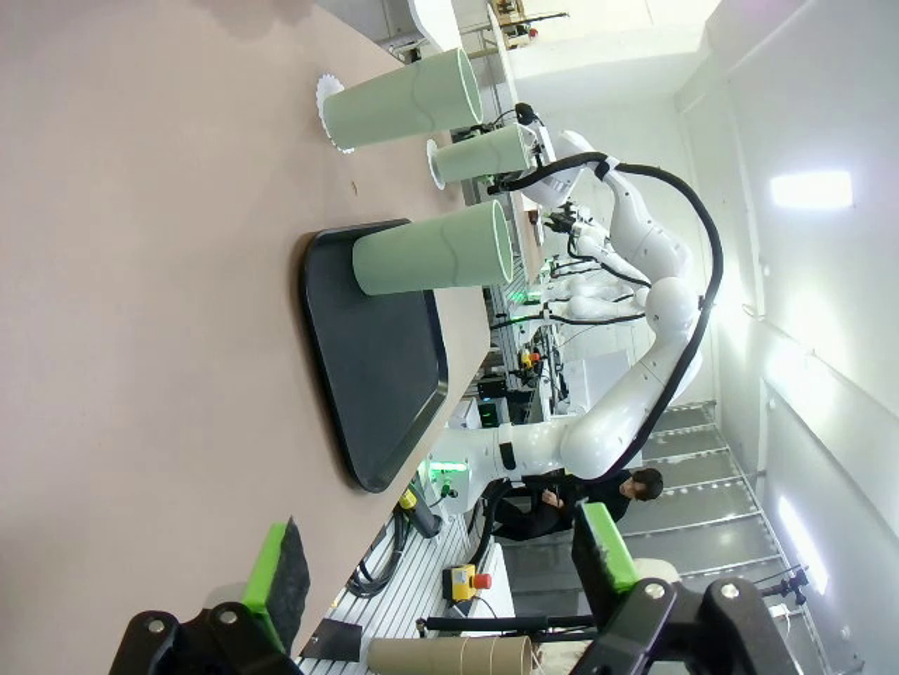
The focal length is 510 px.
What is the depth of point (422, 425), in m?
0.64
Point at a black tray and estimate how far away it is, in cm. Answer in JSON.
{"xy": [379, 350], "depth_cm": 56.9}
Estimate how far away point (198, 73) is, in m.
0.31
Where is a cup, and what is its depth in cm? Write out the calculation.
Pixel: (464, 246)
Opposite edges: (428, 221), (435, 287)
Span in the image = sqrt((435 - 428)^2 + (287 - 221)^2) = 66 px
True span ≈ 6.7 cm
Distance = focal length * true span / span in the image = 510 * 6.7 / 66 = 51.8 cm
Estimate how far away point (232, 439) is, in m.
0.32
